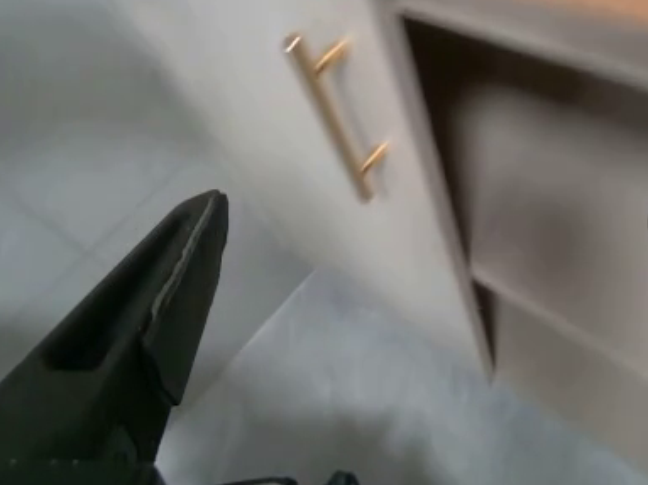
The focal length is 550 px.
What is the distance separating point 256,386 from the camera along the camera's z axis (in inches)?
39.50

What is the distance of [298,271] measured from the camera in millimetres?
1051

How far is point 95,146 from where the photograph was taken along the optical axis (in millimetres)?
688

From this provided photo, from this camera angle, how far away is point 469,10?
0.753ft

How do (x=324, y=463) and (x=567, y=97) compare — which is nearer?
(x=567, y=97)

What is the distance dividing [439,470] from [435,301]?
0.350m

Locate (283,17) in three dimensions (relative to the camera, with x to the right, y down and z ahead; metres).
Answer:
(-0.022, -0.129, 0.320)

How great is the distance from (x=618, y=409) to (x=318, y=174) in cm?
47.8

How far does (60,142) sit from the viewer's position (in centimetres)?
66.1

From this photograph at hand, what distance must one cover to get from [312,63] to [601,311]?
0.327m

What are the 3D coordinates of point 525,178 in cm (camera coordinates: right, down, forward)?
(20.7, -6.6, 54.9)

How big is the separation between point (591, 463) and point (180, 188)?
0.683m

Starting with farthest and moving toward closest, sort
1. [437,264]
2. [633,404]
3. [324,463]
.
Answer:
1. [324,463]
2. [633,404]
3. [437,264]

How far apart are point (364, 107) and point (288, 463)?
0.722 meters

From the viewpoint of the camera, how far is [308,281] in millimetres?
1073

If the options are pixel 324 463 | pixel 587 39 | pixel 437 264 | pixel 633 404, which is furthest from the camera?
pixel 324 463

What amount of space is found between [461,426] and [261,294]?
409 millimetres

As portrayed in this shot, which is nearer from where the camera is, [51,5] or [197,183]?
[51,5]

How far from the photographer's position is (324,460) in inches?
35.19

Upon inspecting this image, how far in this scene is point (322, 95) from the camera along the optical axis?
332 mm

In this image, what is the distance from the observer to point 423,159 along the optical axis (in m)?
0.359

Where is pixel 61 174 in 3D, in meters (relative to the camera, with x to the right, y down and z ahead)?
(-0.295, -0.078, 0.682)

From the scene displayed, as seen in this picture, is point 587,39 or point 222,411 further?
point 222,411
